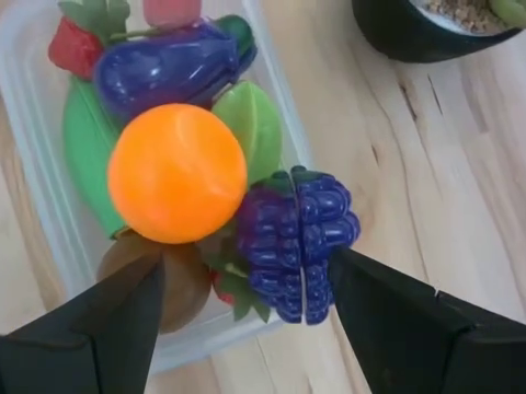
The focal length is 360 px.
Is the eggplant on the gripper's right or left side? left
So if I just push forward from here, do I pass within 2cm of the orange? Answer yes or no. no
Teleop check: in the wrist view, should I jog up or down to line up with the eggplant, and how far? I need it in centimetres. up 5.5cm
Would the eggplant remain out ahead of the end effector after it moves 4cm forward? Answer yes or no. yes
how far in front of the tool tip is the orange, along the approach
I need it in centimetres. 1.8cm
